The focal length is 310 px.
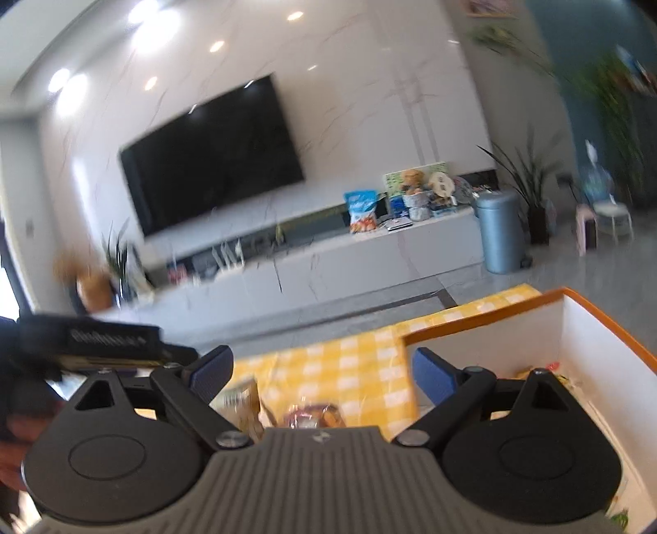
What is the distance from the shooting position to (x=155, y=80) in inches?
60.39

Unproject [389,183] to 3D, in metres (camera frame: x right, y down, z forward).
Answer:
(0.370, -0.528, 1.668)

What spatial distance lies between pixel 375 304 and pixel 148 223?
151.7 cm

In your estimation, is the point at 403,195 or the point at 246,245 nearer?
the point at 403,195

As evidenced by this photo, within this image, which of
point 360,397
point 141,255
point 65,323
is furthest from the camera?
point 141,255

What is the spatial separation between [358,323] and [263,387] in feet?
3.11

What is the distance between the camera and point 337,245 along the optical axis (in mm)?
1623

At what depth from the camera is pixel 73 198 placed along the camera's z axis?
1.84 metres

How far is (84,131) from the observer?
1.66m

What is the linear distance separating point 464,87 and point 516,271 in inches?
43.93

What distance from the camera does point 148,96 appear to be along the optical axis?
5.159 feet

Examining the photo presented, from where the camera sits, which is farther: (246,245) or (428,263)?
(246,245)

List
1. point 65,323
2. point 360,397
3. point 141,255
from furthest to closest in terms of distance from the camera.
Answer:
point 141,255 > point 360,397 > point 65,323

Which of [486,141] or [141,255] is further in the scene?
[141,255]

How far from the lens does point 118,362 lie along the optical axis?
0.13 meters

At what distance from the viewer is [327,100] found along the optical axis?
1548 millimetres

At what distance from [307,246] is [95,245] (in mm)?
1748

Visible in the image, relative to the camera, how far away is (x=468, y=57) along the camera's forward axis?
4.513 feet

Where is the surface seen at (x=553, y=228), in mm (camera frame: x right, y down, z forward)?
(1434, -303, 1523)

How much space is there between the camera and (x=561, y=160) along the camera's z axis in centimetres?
150.7

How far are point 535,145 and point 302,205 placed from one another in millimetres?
1564

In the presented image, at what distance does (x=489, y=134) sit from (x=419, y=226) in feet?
2.61

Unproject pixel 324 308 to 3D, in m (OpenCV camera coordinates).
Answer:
(0.003, 0.167, 1.616)
